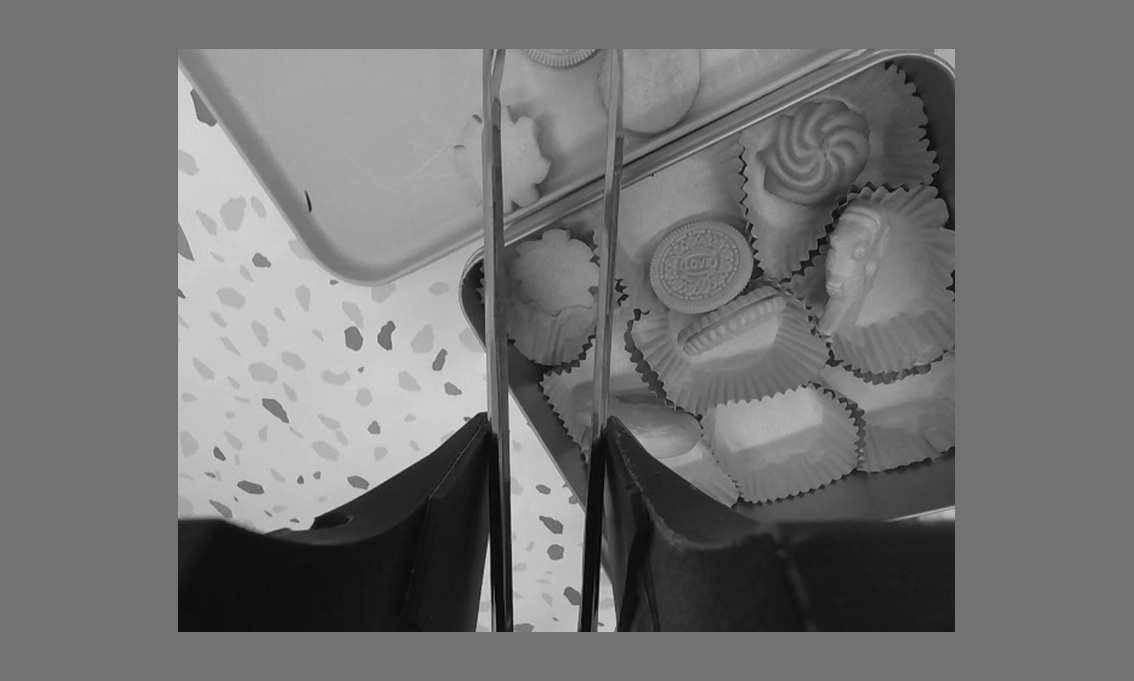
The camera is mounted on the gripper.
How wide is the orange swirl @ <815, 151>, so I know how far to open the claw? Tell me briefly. 3.8 centimetres or so.
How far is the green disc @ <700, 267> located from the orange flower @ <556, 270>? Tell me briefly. About 6.6 centimetres apart.
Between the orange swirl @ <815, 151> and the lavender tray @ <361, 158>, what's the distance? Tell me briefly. They're about 20.5 centimetres apart.
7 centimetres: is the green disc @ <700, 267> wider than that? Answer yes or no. no
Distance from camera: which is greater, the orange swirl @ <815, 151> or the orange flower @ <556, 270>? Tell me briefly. My answer is the orange flower.
